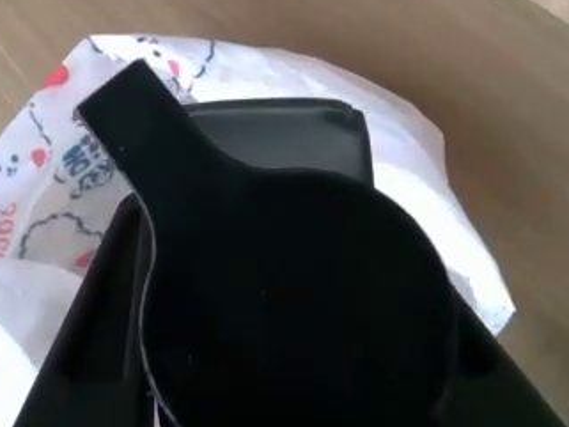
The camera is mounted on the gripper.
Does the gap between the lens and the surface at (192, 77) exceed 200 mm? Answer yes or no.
yes
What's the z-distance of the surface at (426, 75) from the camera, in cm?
46.4 cm
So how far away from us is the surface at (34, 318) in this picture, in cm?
32.6 cm
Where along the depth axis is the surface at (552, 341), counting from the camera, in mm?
369 mm
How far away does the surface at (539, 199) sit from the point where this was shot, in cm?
41.6 cm
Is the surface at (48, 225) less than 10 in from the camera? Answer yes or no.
no
